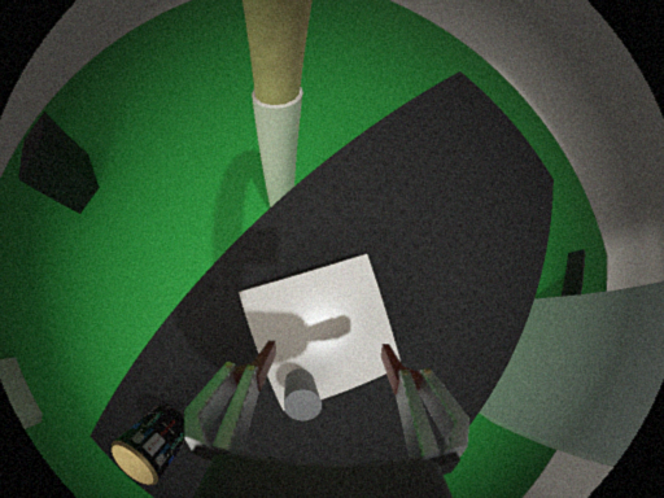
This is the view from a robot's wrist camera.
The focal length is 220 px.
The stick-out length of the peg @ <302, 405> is 2 in.
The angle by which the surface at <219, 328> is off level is 0 degrees.
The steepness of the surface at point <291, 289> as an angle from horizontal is 0 degrees.
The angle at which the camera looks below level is 74 degrees.
